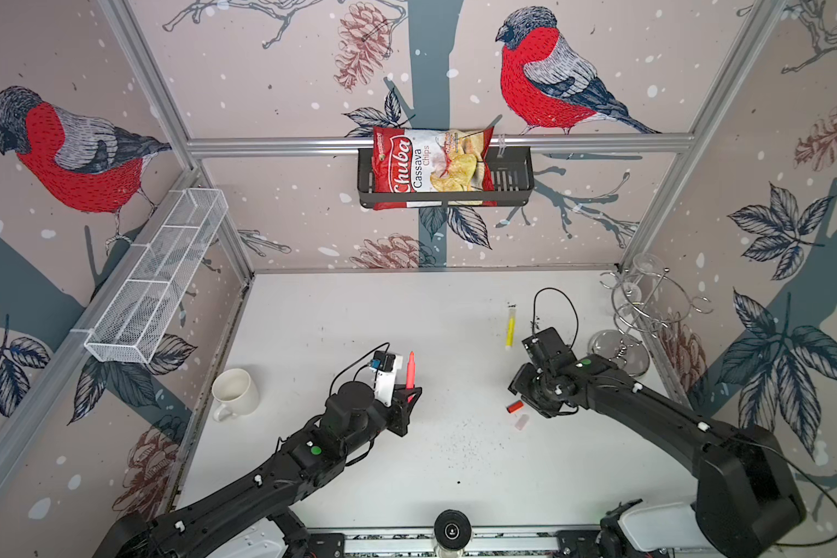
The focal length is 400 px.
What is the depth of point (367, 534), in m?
0.78
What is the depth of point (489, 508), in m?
0.80
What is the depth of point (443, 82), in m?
0.88
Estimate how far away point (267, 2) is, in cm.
75.9
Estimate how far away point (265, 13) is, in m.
0.77
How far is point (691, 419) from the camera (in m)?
0.49
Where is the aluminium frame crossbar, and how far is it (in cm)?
(195, 145), 93.7 cm
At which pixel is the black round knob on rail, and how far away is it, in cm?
(452, 529), 67.2 cm
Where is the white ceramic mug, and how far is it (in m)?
(235, 392), 0.894 m
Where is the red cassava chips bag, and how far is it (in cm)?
(405, 159), 89.1 cm
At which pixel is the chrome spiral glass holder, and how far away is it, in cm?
(650, 303), 115.2 cm
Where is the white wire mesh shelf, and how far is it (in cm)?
(129, 331), 70.7 cm
